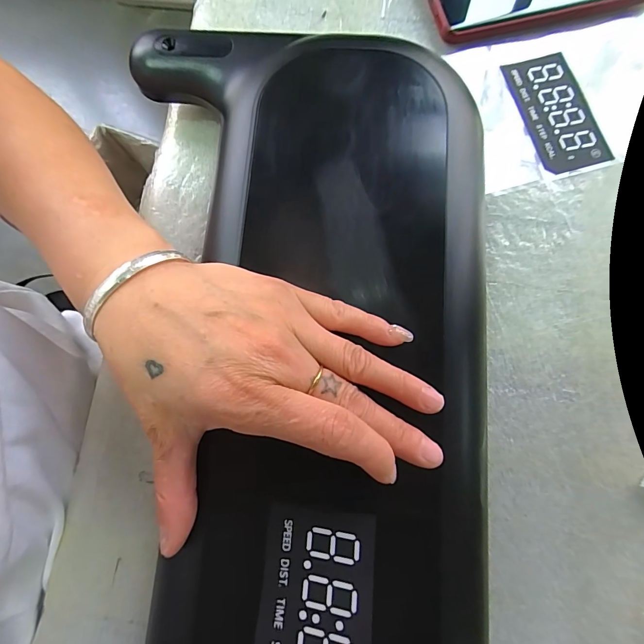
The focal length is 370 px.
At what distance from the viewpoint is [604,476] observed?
213mm

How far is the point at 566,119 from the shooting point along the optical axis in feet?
0.86

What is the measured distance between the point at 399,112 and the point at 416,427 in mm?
171

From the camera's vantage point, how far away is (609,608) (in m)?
0.20

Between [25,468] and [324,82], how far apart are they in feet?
0.88

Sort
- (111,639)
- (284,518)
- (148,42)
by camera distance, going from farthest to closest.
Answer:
1. (148,42)
2. (111,639)
3. (284,518)

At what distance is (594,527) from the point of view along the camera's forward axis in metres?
0.21

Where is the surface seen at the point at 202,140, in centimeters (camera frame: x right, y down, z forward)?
(-8.4, -12.8, 26.1)

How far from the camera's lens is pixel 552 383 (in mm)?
225

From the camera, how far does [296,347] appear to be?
157mm

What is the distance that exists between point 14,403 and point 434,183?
0.26 m

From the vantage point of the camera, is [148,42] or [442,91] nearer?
[442,91]

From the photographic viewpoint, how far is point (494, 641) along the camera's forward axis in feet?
0.66

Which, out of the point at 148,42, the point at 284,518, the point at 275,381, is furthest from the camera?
the point at 148,42

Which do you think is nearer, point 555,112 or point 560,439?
point 560,439

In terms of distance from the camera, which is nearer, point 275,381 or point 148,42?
point 275,381

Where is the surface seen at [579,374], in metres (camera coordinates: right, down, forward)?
(0.156, 0.032, 0.226)

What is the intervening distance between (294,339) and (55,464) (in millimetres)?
171

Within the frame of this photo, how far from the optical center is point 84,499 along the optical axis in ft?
0.70

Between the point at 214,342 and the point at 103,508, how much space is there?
144 millimetres

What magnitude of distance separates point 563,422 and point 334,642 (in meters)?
0.17

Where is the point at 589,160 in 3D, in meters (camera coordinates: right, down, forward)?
(0.184, -0.111, 0.256)

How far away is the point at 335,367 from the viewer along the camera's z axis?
0.535ft
